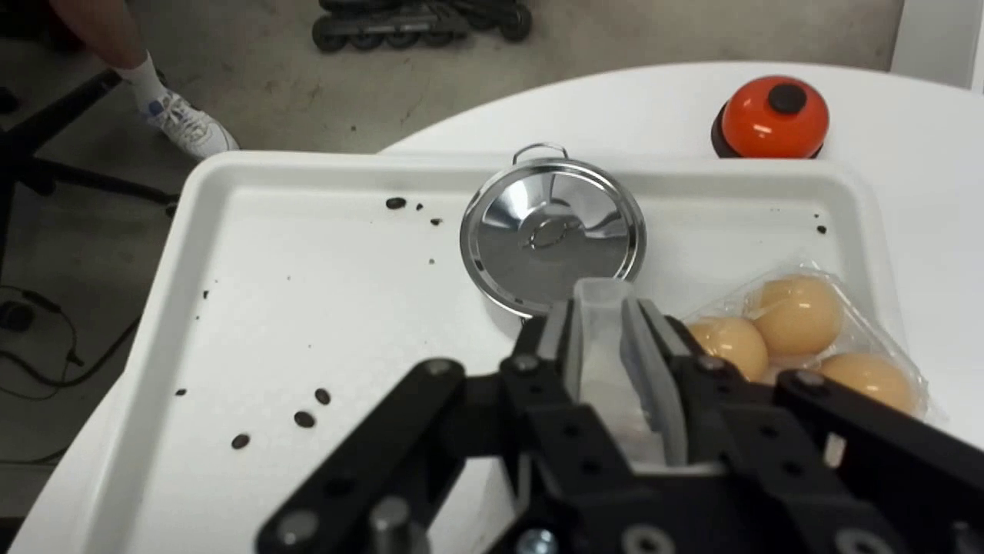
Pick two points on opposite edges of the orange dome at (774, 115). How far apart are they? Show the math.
Physical size ≈ 5.5 cm
Opposite edges: (773, 157), (775, 75)
Size in pixels = √((775 - 773)² + (157 - 75)²) = 82 px
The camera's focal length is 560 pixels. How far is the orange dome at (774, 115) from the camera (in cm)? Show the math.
Distance from the camera = focal length · physical size / size in pixels = 560 · 5.5 / 82 = 37.6 cm
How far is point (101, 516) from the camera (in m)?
0.323
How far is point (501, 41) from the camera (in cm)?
141.8
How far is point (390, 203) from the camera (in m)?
0.398
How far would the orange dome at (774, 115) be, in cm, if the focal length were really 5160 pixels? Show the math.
Distance from the camera = focal length · physical size / size in pixels = 5160 · 5.5 / 82 = 346.1 cm
